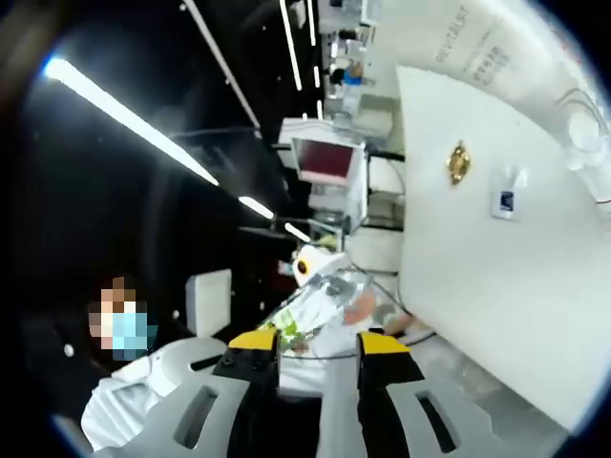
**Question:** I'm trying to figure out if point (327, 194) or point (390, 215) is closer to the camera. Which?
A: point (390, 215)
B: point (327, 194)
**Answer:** A: point (390, 215)

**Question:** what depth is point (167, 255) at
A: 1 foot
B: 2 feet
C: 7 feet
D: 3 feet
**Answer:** C: 7 feet

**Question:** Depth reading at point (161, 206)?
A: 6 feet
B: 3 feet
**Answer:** A: 6 feet

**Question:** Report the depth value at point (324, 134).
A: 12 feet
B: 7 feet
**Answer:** A: 12 feet

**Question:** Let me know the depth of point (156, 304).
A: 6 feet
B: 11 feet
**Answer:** A: 6 feet

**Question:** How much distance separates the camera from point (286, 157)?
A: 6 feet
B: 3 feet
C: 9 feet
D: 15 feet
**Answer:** D: 15 feet

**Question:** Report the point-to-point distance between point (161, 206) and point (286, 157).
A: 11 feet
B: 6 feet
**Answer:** A: 11 feet

